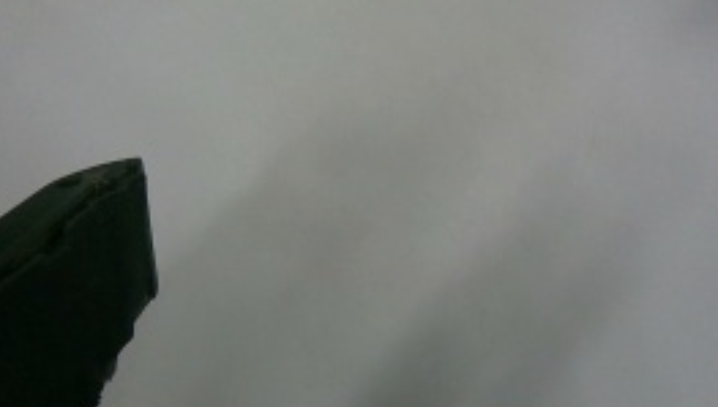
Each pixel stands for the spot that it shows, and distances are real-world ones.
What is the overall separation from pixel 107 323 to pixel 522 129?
0.588 ft

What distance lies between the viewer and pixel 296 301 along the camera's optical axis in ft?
0.67

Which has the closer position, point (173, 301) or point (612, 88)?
point (173, 301)

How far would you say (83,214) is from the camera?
0.07 m

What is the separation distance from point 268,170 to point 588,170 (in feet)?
0.39

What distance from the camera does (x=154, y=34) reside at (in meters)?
0.25

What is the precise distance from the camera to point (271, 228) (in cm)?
21.6

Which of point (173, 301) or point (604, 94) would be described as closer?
point (173, 301)

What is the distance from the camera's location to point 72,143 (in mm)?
232

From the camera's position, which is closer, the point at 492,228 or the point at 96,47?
the point at 492,228

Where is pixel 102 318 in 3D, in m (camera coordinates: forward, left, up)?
(0.079, 0.033, -0.015)

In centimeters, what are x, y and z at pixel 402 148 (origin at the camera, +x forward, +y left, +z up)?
(22.4, -1.7, 2.1)

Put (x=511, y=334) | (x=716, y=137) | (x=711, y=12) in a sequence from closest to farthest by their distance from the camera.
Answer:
(x=511, y=334), (x=716, y=137), (x=711, y=12)

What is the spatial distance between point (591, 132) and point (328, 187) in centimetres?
10.3

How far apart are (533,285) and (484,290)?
0.056ft

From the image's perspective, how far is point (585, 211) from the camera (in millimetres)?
211

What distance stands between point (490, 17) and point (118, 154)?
0.16 metres

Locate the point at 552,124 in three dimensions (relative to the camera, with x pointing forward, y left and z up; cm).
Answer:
(22.5, -7.5, 3.1)

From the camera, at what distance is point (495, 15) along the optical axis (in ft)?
0.80

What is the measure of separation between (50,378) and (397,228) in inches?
5.97

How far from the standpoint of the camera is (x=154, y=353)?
202mm

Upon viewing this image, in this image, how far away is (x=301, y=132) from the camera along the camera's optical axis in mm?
229

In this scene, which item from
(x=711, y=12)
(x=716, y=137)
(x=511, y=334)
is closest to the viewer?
(x=511, y=334)
